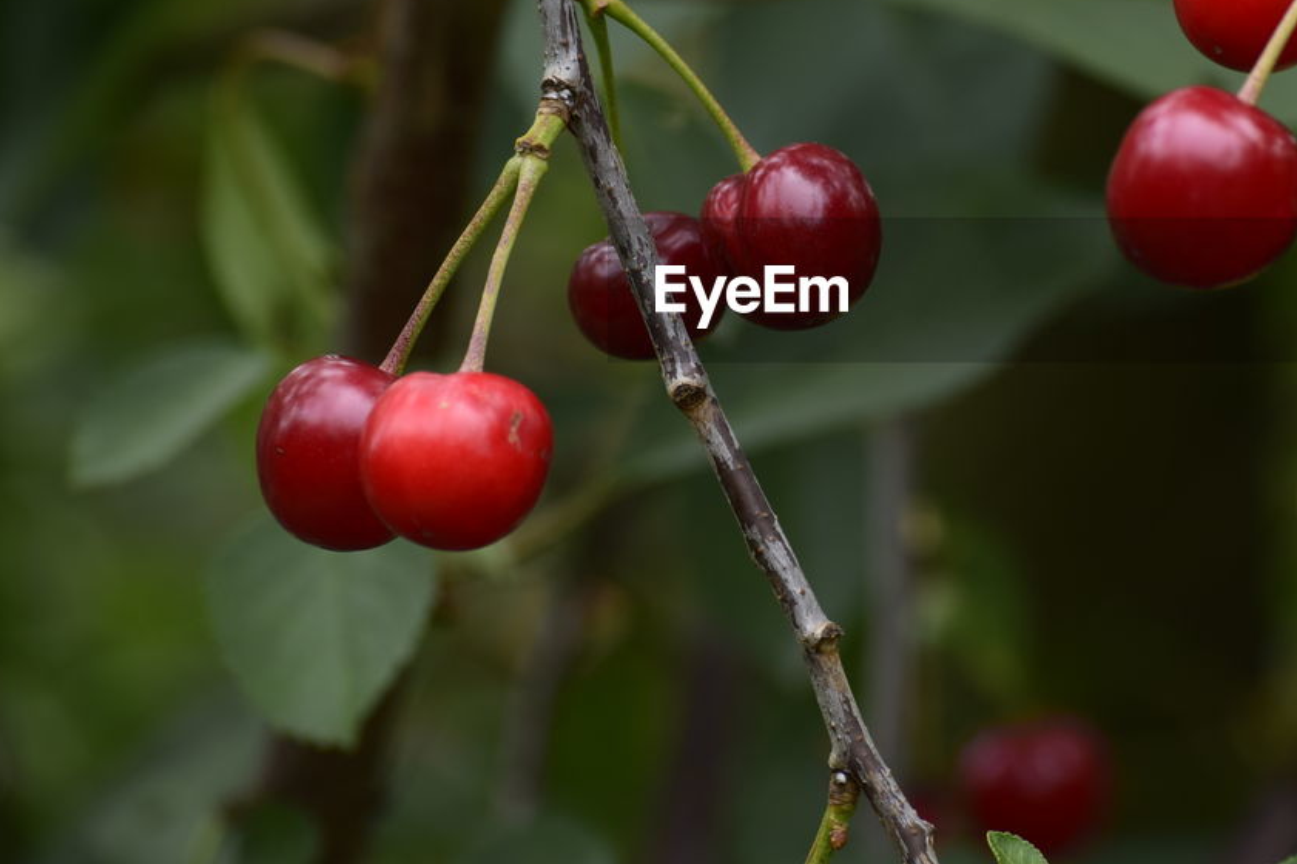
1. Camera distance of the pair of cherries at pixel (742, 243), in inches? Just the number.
11.7
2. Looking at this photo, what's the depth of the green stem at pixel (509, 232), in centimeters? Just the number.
27.0
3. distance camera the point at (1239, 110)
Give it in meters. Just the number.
0.274
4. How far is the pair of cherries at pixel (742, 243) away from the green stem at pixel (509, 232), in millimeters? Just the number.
34
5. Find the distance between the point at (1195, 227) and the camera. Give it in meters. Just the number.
0.273
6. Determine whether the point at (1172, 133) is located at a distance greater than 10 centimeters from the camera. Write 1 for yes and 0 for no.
1
